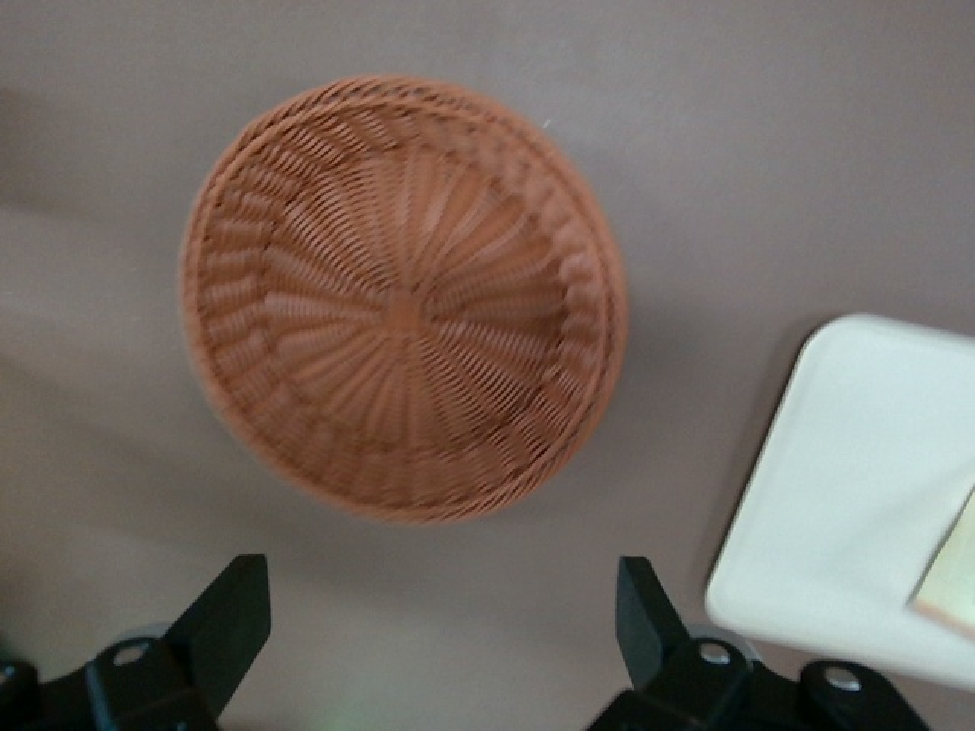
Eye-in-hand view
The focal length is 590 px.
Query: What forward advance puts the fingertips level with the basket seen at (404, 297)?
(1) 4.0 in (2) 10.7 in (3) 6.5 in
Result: (2) 10.7 in
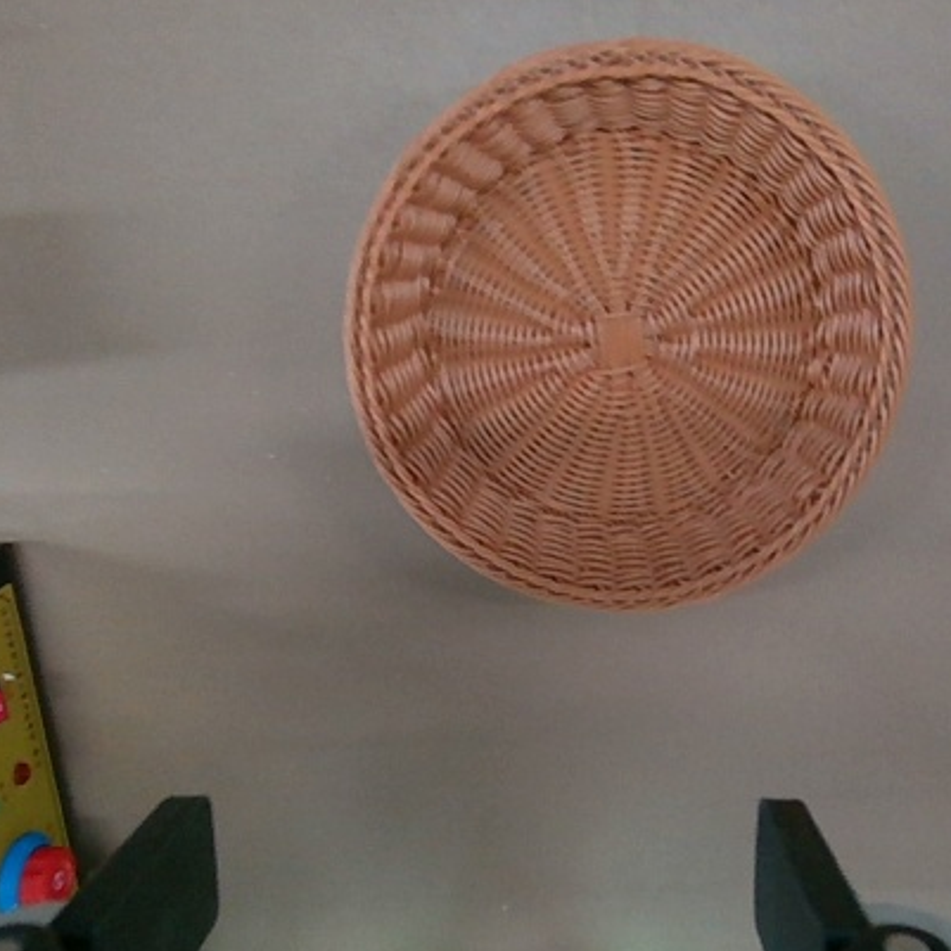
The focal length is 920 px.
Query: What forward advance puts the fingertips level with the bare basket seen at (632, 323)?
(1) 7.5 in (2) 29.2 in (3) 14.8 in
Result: (3) 14.8 in
